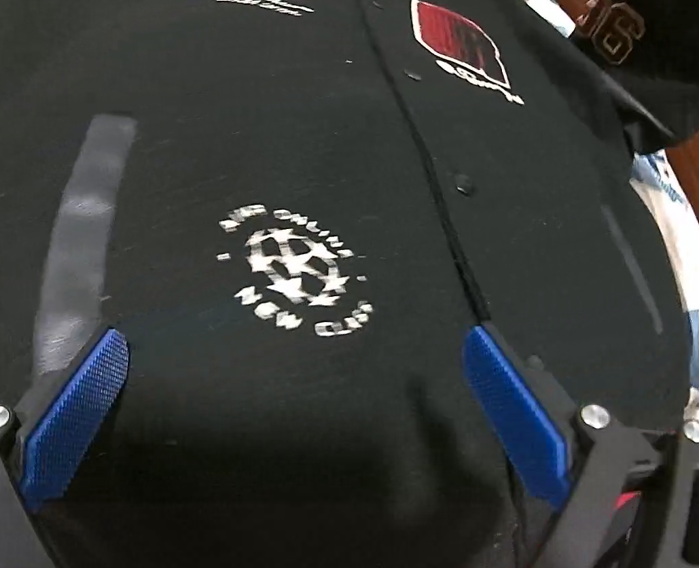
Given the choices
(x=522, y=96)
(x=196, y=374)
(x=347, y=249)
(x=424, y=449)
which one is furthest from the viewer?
(x=522, y=96)

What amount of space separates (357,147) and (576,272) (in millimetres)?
165

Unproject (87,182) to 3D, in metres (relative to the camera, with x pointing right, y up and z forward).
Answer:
(-0.095, 0.035, 0.128)

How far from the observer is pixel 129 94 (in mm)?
156

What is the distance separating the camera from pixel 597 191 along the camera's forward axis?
33.4 centimetres

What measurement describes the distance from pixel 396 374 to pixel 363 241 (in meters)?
0.056

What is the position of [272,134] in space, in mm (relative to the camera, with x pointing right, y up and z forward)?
(-34, 67, 180)

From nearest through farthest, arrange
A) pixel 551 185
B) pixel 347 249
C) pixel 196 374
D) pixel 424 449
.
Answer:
pixel 196 374 < pixel 424 449 < pixel 347 249 < pixel 551 185

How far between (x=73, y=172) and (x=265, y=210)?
0.076 metres

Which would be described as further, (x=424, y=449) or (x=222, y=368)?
(x=424, y=449)

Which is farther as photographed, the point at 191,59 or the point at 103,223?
the point at 191,59

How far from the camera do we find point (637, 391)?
9.20 inches

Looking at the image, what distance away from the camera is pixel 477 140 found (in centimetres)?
26.9

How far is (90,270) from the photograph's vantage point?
114 mm

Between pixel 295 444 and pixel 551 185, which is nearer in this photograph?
pixel 295 444

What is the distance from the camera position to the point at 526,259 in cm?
22.5

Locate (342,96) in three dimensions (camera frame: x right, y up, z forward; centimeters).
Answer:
(-0.3, 10.6, 22.3)

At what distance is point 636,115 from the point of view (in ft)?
1.199

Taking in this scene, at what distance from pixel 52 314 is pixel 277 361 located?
0.071m

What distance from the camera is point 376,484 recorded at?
0.411 ft

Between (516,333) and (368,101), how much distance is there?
0.155 metres

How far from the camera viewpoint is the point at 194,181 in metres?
0.148

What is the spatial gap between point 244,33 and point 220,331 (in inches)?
7.49
